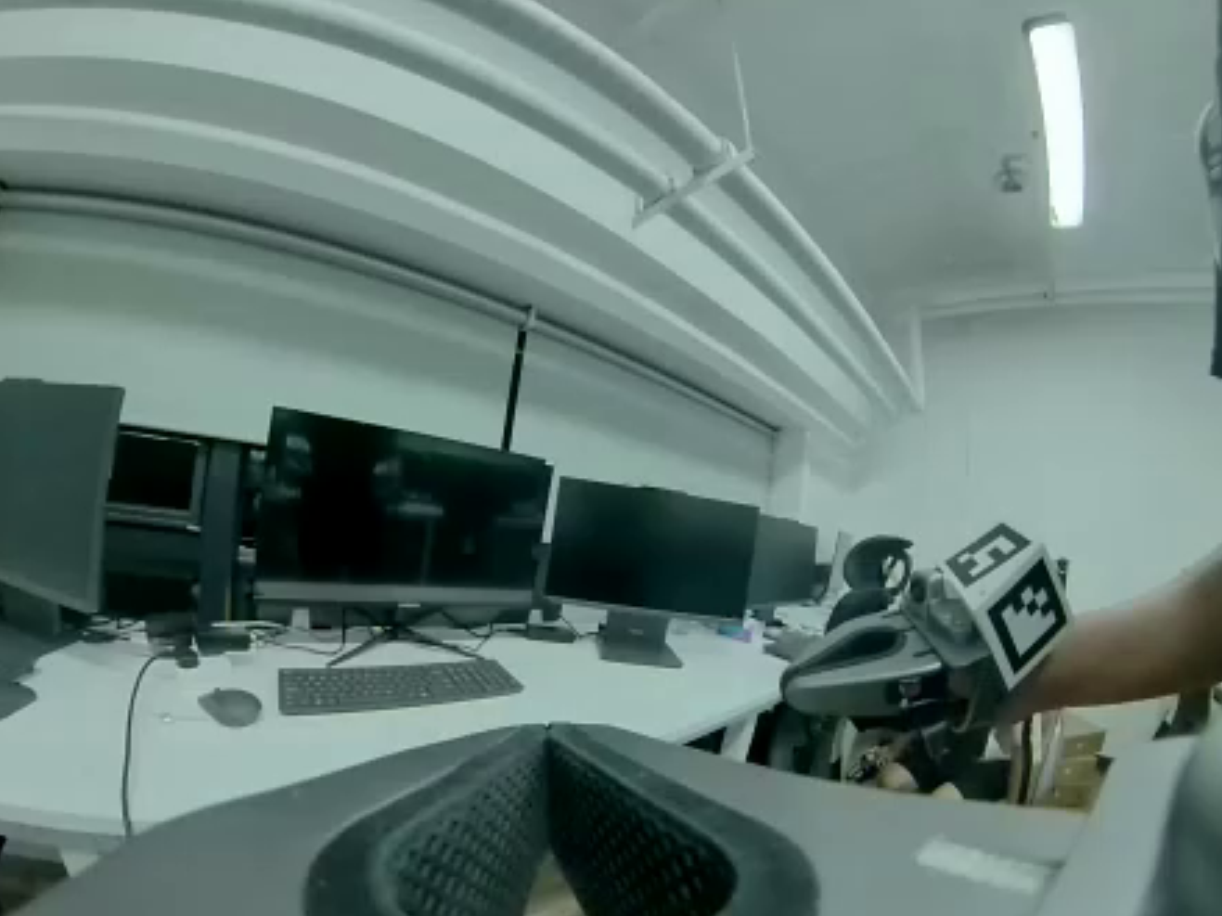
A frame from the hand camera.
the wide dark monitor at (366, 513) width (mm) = 349
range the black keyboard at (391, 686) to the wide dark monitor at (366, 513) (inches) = 13.1
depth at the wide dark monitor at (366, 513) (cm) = 78.5
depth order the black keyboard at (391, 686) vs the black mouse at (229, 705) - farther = black keyboard
